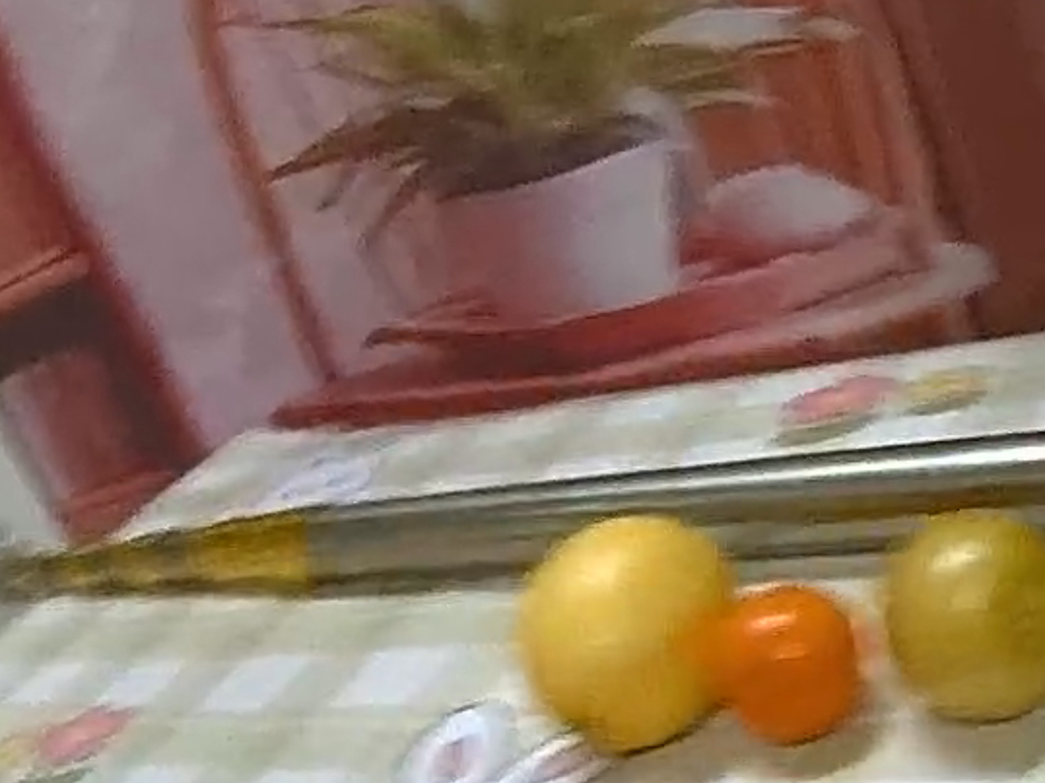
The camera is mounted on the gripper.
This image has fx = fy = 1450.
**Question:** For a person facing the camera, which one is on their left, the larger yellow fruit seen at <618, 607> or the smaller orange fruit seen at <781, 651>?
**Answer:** the smaller orange fruit

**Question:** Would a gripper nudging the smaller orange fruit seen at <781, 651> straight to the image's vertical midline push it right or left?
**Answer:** left

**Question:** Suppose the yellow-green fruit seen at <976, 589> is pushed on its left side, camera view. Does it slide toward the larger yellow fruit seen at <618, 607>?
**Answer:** no

